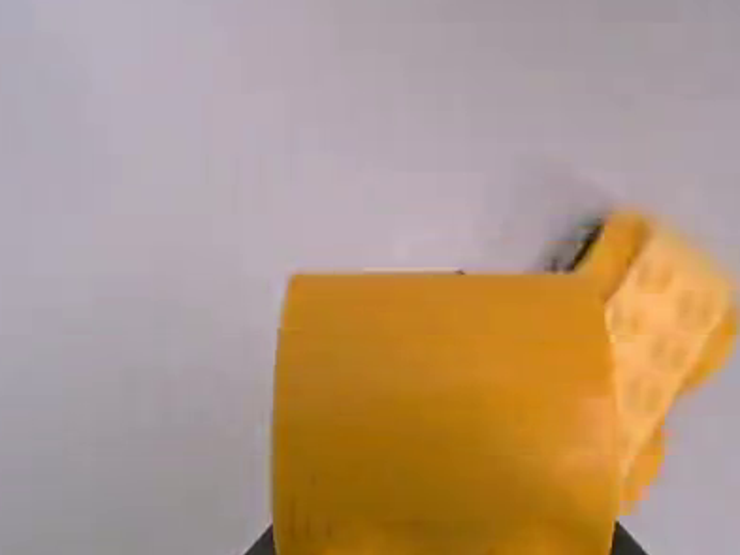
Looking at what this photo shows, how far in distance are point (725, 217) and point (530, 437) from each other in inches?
9.03

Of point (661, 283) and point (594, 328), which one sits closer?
point (594, 328)

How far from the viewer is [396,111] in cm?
25.6

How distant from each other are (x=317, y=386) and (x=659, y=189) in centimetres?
22.4

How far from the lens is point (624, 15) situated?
0.268 meters

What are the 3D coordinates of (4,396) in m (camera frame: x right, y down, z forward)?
(-0.111, 0.036, 0.234)

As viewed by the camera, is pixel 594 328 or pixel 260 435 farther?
pixel 260 435

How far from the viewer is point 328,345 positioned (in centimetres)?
7.3

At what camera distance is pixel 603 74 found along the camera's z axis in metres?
0.264

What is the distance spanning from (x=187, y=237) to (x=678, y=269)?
6.13 inches

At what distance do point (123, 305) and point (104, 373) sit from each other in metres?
0.022

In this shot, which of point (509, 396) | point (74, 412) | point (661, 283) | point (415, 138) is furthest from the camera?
point (415, 138)

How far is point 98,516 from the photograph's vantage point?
232mm

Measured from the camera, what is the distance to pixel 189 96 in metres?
0.251

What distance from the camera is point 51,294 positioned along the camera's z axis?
0.784 ft

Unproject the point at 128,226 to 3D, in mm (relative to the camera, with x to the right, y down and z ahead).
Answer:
(-77, -16, 244)

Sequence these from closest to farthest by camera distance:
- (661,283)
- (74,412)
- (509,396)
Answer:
(509,396), (661,283), (74,412)

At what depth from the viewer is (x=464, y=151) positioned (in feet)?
0.840

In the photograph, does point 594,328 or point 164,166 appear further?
point 164,166

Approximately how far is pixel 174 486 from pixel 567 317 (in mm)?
193

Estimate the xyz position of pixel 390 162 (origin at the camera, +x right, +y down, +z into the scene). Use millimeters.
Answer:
(8, -39, 253)

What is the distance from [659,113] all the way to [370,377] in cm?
23.3

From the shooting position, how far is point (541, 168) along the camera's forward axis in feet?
0.846
